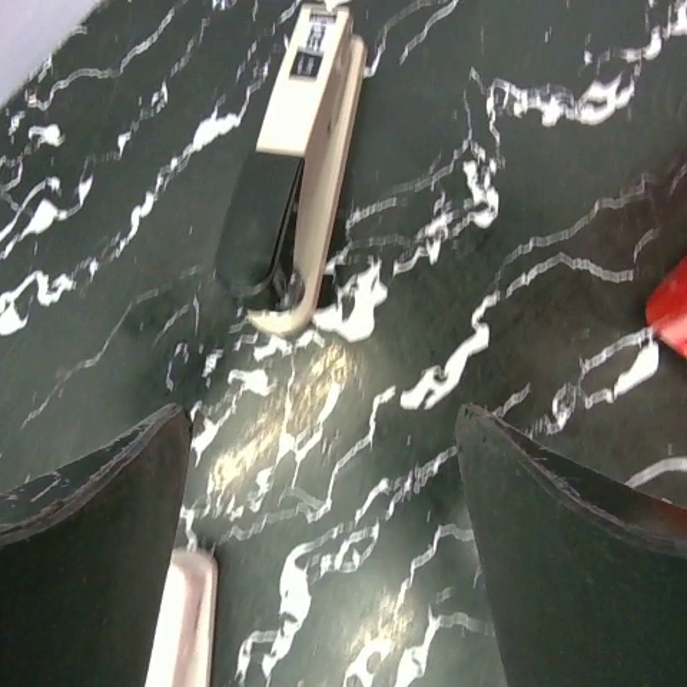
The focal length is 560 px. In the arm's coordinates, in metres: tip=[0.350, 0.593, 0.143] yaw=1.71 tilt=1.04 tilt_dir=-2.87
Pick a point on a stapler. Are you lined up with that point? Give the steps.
Stapler: pixel (271, 261)
Going straight down, the gripper lands at: (384, 430)
Offset right in the image ≈ -0.035 m
Offset up in the image ≈ 0.066 m
Image right, in the arm's axes = (cos(yaw), sin(yaw)) = (cos(1.71), sin(1.71)) = (-0.139, 0.990)
Image up, in the arm's axes = (-sin(yaw), cos(yaw)) = (-0.990, -0.139)
Move = offset right · image right + offset up · image up = -0.035 · (-0.139, 0.990) + 0.066 · (-0.990, -0.139) = (-0.060, -0.044) m
New position = tip + move = (0.350, 0.593) + (-0.060, -0.044) = (0.290, 0.549) m
Distance to move = √((-0.060)² + (-0.044)²) = 0.074 m
Lined up (within 0.02 m)? 0.074 ≥ 0.02, so no
